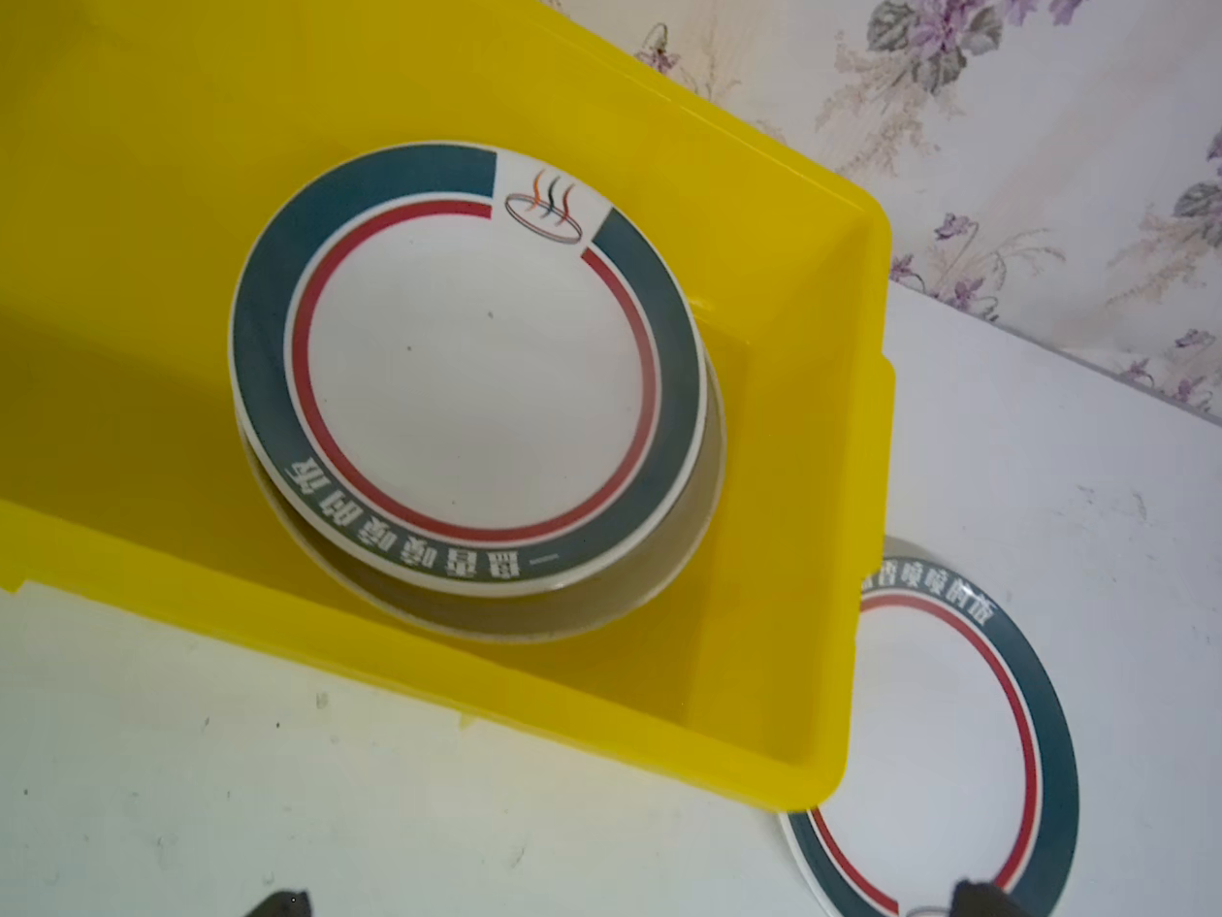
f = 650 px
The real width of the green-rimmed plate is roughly 17.7 centimetres.
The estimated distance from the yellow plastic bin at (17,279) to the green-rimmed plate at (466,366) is 16.7 centimetres.
